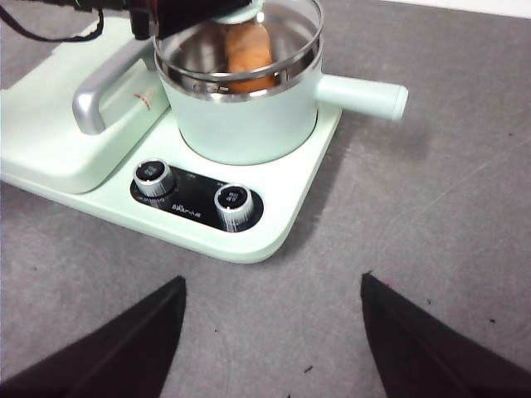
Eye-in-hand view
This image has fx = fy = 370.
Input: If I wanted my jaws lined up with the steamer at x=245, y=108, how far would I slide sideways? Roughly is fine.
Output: Estimate: 2 cm to the left.
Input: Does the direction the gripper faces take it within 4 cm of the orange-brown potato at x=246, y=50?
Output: No.
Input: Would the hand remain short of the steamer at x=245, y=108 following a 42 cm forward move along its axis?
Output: No.
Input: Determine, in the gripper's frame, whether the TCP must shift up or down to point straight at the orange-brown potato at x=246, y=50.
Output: You'd move up.
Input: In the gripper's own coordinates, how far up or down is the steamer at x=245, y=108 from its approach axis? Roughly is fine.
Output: That's 3 cm up, gripper frame.
